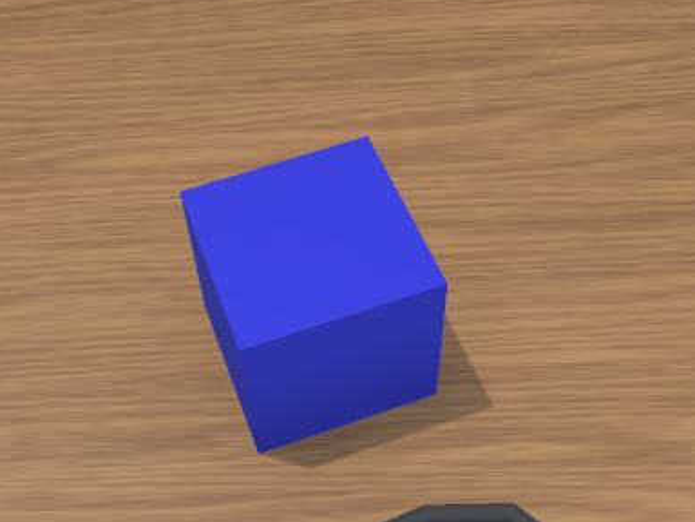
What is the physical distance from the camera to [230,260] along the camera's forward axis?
27.2 cm

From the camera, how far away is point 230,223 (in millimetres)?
279

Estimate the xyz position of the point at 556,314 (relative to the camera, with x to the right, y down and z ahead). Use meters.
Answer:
(0.063, 0.016, 0.326)

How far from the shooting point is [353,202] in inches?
11.14

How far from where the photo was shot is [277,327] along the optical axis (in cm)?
25.9

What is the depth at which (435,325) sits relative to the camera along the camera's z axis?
0.280 metres

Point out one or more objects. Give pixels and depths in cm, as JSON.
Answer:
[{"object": "block", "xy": [317, 290], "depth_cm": 26.6}]

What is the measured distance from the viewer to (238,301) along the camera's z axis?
26.4cm

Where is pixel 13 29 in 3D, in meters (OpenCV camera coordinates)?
(-0.130, -0.090, 0.410)

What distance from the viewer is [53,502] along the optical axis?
290 millimetres

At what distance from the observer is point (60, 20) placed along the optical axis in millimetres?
413
